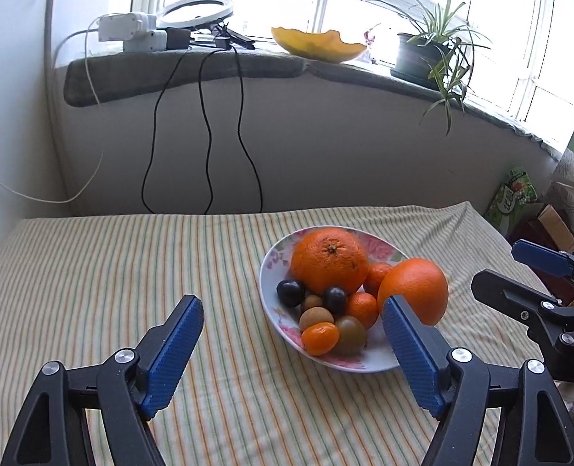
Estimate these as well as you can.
Measured from the camera, the floral bowl at pixel <265, 266> is 268 mm away.
The distance from the camera to the surface at <388, 51> is 1050 mm.
Along the camera's viewing axis, the striped tablecloth at pixel <115, 286> is 252 mm out.
Of the two, the surface at <117, 283> and the surface at <262, 137>, the farther is the surface at <262, 137>.
The distance from the camera to the surface at <218, 299> is 267 mm.
Taking depth into account, the striped tablecloth at pixel <115, 286> and the floral bowl at pixel <265, 266> are 161 mm apart.
